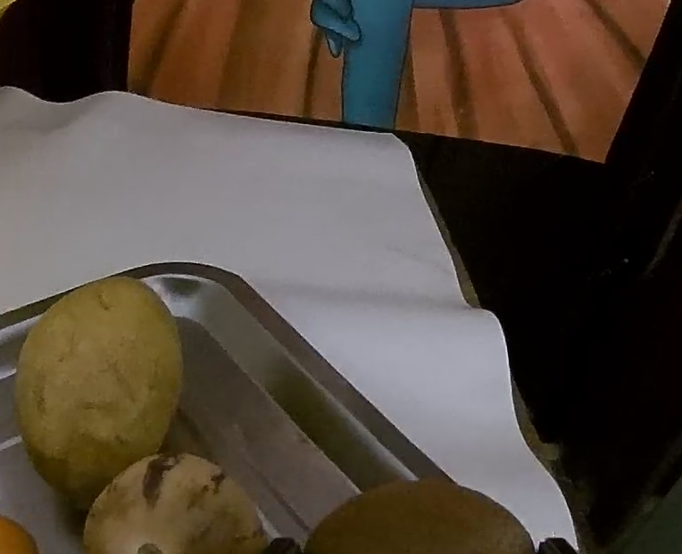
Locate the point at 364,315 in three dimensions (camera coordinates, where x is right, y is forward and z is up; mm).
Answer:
(10, 293, -17)

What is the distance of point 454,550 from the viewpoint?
13.4cm

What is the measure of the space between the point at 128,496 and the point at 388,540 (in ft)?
0.212

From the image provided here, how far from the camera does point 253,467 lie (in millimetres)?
212

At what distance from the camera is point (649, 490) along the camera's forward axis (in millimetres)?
839

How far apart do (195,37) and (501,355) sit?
1.766 ft

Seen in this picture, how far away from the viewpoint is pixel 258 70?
700mm

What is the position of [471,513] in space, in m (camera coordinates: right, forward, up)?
(0.029, 0.142, -0.054)

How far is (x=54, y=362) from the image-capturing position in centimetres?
17.7

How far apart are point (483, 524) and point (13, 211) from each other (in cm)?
30.0

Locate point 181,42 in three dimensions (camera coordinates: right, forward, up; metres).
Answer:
(-0.173, 0.669, 0.255)

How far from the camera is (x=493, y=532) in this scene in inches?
5.43

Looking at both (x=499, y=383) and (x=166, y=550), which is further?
(x=499, y=383)

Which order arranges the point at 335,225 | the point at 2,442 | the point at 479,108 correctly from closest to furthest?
1. the point at 2,442
2. the point at 335,225
3. the point at 479,108

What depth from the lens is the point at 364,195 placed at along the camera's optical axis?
0.403 meters

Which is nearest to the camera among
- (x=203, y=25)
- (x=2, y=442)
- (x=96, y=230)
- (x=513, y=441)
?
(x=2, y=442)

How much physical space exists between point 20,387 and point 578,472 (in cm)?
103.6

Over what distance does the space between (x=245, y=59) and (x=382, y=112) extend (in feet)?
0.547

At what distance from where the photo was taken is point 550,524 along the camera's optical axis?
212 millimetres

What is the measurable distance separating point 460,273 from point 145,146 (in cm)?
21.7

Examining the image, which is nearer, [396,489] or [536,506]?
[396,489]

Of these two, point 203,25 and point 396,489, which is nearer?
point 396,489

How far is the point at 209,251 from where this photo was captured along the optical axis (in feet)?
1.069
